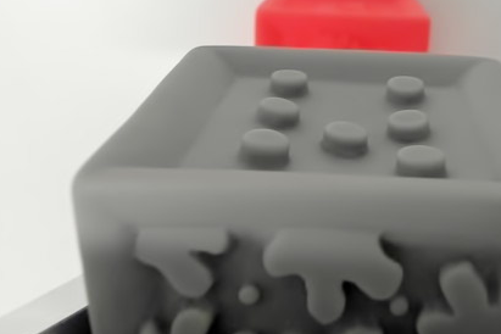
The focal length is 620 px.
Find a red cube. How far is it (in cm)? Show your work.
Position in the image: (301, 15)
Edge pixels: (256, 13), (429, 20)
Span in pixels = √((429 − 256)² + (20 − 13)²) = 173 px
True span ≈ 5.3 cm
Distance from the camera = focal length × true span ÷ span in pixels = 620 × 5.3 ÷ 173 = 19.0 cm
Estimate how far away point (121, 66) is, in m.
0.249
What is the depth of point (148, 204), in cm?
6.9
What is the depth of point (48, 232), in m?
0.271
